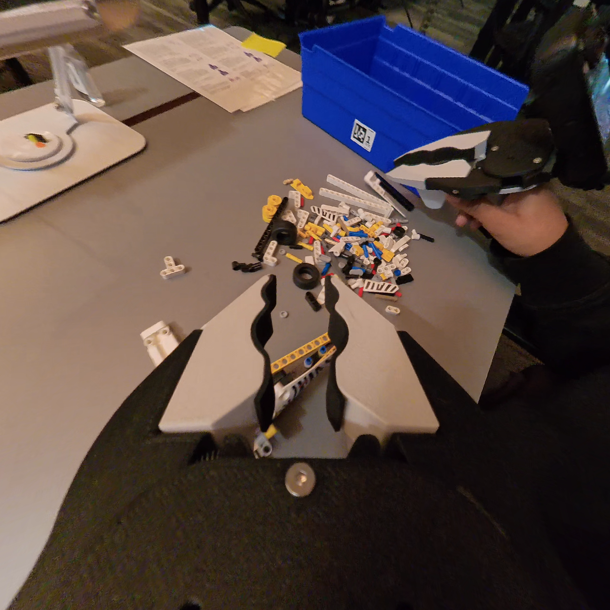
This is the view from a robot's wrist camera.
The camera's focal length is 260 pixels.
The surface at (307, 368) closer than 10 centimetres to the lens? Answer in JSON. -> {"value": false}
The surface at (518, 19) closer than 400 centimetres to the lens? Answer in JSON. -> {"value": true}
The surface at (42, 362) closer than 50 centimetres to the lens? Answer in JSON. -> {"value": true}
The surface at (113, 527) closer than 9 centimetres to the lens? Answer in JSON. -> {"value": true}
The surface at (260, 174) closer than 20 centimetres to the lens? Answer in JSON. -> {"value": false}
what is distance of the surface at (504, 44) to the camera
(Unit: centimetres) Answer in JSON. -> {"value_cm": 133.2}
